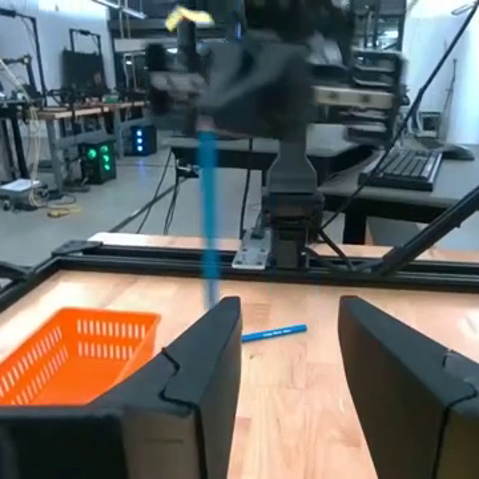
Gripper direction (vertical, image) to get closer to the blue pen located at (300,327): down.
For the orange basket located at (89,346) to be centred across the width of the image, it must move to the right.
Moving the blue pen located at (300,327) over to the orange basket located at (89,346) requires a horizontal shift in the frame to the left.
